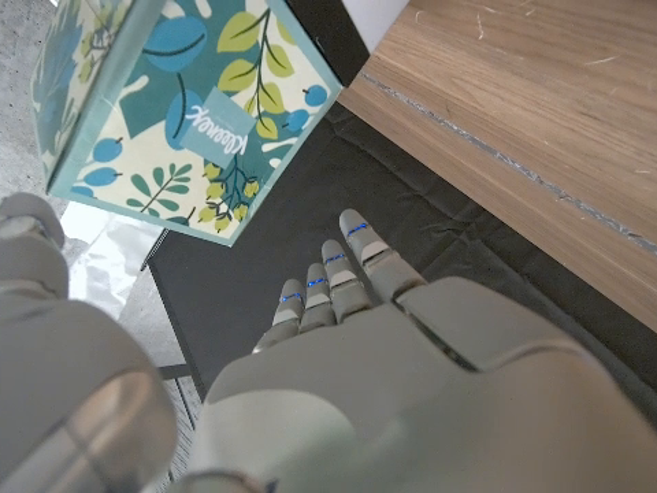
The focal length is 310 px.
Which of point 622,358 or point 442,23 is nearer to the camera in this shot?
point 442,23

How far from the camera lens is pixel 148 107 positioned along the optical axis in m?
0.130

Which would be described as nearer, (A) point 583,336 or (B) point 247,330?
(A) point 583,336

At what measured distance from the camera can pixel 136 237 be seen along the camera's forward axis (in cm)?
17.3

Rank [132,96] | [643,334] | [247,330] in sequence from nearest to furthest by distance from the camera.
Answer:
[132,96] < [643,334] < [247,330]

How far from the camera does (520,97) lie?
240mm

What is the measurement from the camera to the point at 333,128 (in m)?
0.803

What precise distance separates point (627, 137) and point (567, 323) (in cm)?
40.8

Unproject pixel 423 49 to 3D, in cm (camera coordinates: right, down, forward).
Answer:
(8.2, -15.9, 28.4)

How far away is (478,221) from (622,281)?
23.0 cm

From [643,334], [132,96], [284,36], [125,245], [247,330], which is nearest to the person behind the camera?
[132,96]

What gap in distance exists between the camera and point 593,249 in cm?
38.1

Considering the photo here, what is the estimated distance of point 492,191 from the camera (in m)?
0.474

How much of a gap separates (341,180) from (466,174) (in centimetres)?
31.9

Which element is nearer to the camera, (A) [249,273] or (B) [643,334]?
(B) [643,334]

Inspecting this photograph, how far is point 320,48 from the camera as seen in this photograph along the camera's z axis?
0.165 metres

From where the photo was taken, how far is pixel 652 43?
144mm

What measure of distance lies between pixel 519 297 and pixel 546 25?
1.535 ft

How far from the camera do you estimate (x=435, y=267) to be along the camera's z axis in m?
0.619

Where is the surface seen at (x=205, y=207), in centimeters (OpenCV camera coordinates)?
(-7.7, -2.2, 18.5)

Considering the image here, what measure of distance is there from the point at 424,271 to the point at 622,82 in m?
0.476

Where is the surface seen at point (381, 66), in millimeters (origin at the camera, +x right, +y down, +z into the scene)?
(62, -204, 390)

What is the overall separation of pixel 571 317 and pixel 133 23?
2.062ft
